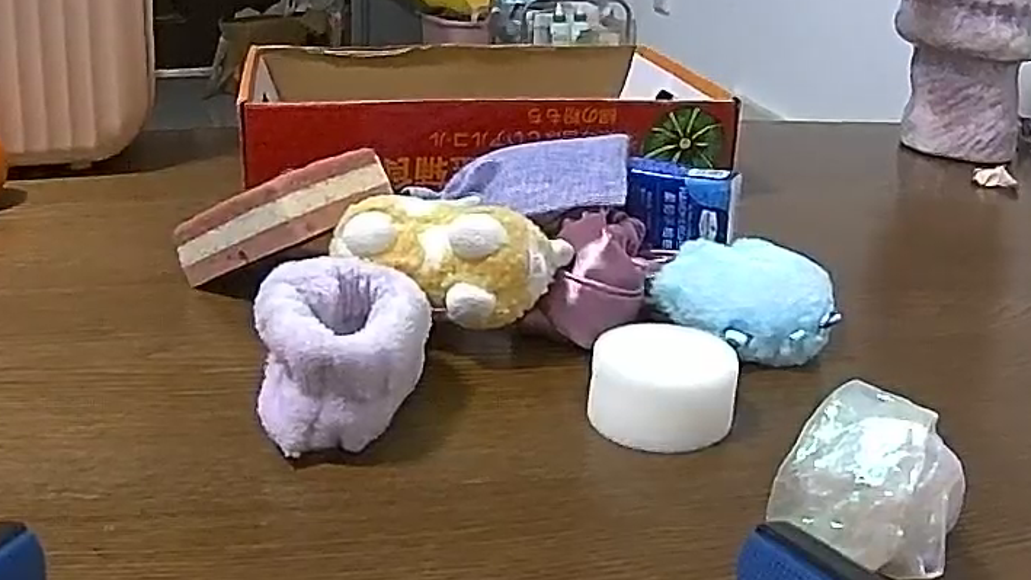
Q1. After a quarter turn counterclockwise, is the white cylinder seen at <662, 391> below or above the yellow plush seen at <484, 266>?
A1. Above.

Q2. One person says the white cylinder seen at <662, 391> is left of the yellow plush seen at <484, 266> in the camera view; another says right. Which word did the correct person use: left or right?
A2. Right.

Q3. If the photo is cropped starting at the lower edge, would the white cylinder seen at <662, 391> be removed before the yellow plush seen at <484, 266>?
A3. Yes.

